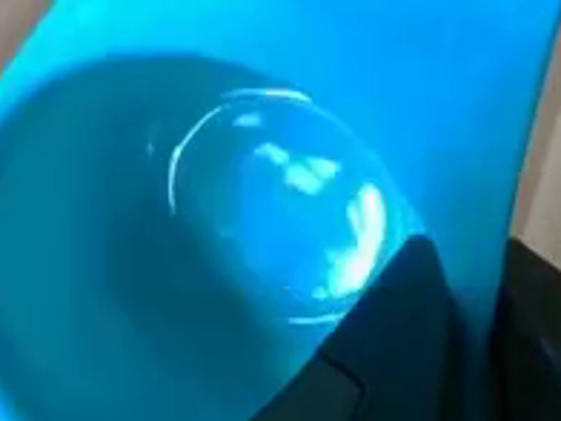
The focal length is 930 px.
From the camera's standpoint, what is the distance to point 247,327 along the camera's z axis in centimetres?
12.7

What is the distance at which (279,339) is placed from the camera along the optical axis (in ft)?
0.414

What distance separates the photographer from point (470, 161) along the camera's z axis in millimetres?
94

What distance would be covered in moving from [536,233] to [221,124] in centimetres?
19.2

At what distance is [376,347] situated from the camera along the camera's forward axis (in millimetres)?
77

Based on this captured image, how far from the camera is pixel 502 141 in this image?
0.307 feet

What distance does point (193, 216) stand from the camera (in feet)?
0.415

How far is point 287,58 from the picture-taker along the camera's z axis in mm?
96

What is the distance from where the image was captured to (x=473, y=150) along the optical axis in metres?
0.094

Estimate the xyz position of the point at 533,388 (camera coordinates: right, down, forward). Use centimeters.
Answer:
(2.1, 1.5, 7.8)

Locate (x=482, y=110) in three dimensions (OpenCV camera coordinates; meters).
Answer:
(0.021, -0.010, 0.094)

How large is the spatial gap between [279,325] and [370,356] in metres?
0.052

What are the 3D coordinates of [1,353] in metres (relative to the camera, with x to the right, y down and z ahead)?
(-0.032, 0.017, 0.116)

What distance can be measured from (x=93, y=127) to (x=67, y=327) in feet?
0.084

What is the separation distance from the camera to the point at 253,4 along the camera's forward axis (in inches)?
3.85
